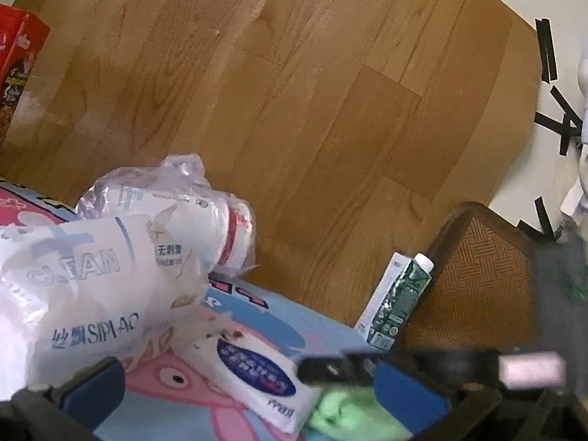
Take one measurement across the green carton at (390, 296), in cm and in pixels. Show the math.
Physical size ~ 5.7 cm
Edges: (375, 288), (414, 309)
Apparent size = sqrt((414 - 375)**2 + (309 - 288)**2) = 44 px
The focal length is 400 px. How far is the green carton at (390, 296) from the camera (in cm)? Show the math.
Distance = focal length * physical size / apparent size = 400 * 5.7 / 44 = 51.8 cm
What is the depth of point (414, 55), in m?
0.44
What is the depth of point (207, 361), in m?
0.26
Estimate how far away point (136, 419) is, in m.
0.18
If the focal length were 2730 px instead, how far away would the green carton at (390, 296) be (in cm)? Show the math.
Distance = focal length * physical size / apparent size = 2730 * 5.7 / 44 = 353.7 cm
